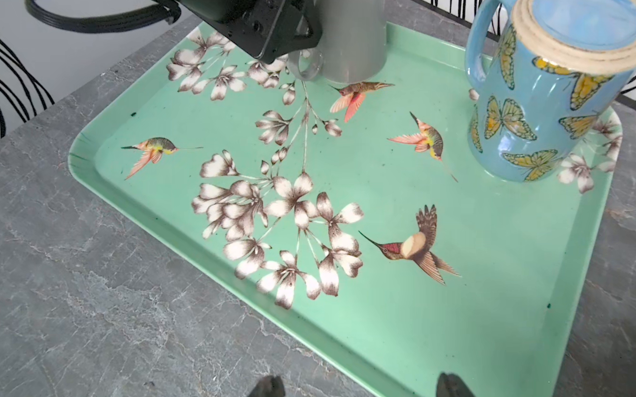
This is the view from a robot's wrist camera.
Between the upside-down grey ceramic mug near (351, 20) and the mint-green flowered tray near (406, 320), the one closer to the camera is the mint-green flowered tray.
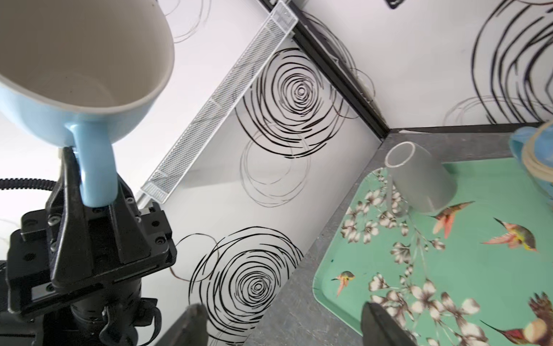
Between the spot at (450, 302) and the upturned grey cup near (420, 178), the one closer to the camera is the spot at (450, 302).
